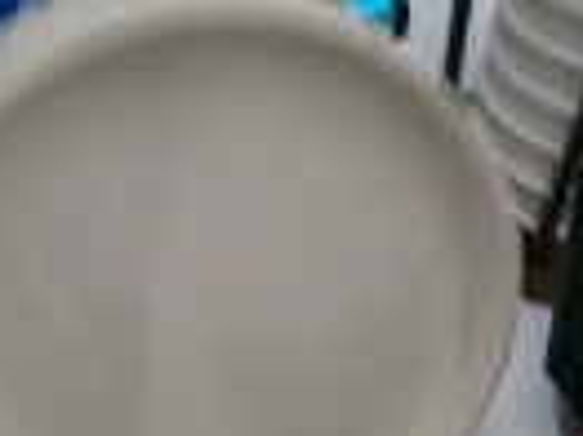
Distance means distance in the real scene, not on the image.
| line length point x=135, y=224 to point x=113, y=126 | 9 mm |
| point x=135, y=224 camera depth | 82 mm |
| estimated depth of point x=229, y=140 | 83 mm |
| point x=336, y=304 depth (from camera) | 89 mm |
